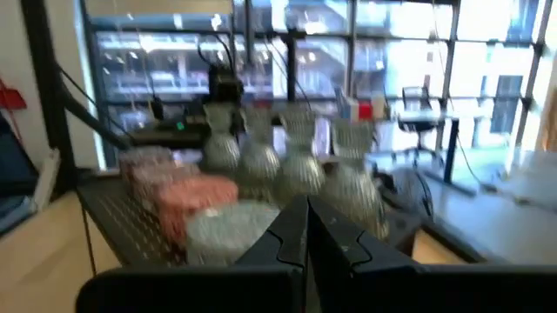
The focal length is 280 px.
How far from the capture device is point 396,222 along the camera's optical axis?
254mm

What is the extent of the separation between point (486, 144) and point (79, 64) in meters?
5.299

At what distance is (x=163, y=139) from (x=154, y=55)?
8.894ft

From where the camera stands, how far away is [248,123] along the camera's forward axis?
33.1 cm

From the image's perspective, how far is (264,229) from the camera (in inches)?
6.44

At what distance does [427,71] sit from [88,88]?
13.644 feet

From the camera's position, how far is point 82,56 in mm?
3052

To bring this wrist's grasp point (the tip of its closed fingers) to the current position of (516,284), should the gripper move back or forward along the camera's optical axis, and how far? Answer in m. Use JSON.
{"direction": "back", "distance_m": 0.073}

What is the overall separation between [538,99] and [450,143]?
182.3 centimetres

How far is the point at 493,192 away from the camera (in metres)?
2.936

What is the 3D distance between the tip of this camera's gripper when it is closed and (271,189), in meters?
0.215

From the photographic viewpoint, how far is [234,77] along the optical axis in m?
0.584

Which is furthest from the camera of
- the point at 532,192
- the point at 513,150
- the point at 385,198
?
the point at 513,150

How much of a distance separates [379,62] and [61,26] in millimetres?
3622

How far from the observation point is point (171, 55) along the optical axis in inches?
129.24

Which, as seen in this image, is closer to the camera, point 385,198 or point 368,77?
point 385,198

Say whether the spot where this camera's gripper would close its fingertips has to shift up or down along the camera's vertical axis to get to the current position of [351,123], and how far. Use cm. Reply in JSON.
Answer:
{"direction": "up", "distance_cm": 4.6}

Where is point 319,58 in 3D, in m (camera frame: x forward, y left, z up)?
(3.561, -0.458, 1.258)

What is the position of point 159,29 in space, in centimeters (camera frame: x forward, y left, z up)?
(323.4, 142.1, 148.9)

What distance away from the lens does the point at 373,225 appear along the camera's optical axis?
0.224 m

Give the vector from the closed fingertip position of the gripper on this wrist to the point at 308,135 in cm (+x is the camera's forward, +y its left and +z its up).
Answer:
(16.5, -1.4, 4.1)

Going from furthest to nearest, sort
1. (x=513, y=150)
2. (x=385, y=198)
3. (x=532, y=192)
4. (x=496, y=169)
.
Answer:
(x=513, y=150)
(x=496, y=169)
(x=532, y=192)
(x=385, y=198)

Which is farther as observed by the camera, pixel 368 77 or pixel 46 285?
pixel 368 77

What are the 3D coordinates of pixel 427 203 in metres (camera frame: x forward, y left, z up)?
(1.925, -0.984, -0.303)

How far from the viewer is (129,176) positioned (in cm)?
29.5

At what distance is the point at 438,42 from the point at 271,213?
168.35 inches

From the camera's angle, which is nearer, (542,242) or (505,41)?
(542,242)
